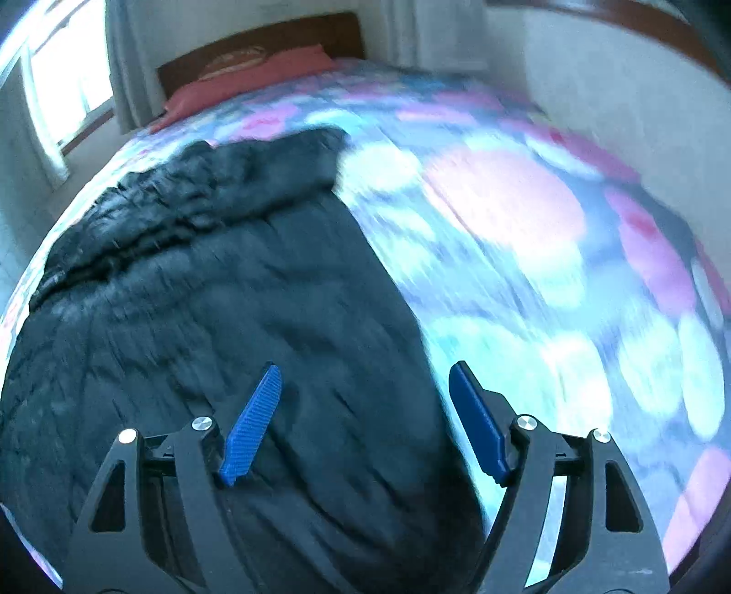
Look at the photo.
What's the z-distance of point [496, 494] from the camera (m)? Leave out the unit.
0.093
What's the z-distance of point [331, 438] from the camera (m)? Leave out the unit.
0.103
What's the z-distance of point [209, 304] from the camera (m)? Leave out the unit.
0.144
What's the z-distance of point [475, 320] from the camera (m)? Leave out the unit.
0.161
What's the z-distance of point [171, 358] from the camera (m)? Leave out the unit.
0.125
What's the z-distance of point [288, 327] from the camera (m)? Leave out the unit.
0.133
